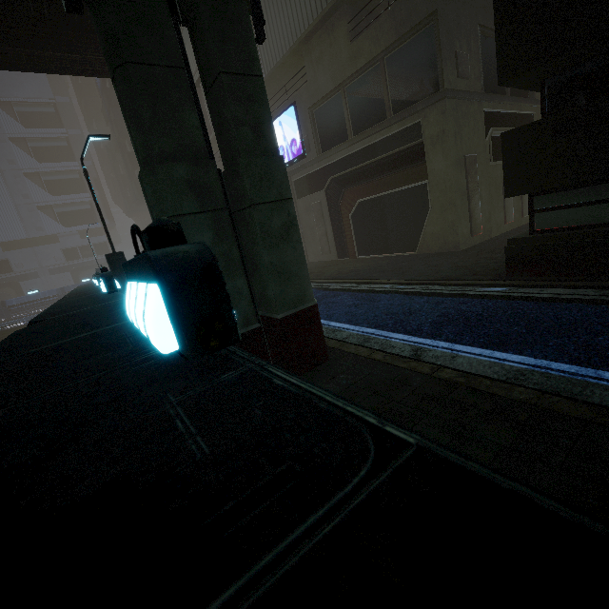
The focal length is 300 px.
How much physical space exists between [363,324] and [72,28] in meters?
14.8

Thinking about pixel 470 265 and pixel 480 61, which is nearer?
pixel 470 265

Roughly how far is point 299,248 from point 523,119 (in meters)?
18.4

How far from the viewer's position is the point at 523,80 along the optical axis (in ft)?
23.0

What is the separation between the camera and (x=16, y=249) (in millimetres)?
56250

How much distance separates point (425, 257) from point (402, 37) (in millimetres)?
9010

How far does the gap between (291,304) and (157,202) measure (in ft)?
7.89

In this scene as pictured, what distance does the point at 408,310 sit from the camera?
7.31m

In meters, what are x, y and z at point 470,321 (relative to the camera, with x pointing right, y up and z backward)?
(3.23, -0.32, -5.93)

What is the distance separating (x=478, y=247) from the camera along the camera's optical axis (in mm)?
13023

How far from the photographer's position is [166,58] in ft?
12.4

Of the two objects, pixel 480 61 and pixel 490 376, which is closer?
pixel 490 376

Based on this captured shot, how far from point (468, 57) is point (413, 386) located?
14.9 m

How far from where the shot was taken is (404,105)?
44.2 feet

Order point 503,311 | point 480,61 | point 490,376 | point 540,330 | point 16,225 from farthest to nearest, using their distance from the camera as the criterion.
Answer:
point 16,225 → point 480,61 → point 503,311 → point 540,330 → point 490,376

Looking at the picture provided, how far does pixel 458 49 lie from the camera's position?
1212 centimetres

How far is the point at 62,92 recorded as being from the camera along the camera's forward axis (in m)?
60.5

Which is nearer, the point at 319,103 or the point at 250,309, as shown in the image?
the point at 250,309

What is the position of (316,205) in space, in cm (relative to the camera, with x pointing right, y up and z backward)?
(77, 645, -1977)

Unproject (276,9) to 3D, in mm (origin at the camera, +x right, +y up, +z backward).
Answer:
(-1612, 16965, -17484)

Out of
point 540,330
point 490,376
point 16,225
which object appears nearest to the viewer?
point 490,376

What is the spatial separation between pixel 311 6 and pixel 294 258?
17.9m

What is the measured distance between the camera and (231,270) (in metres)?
4.41
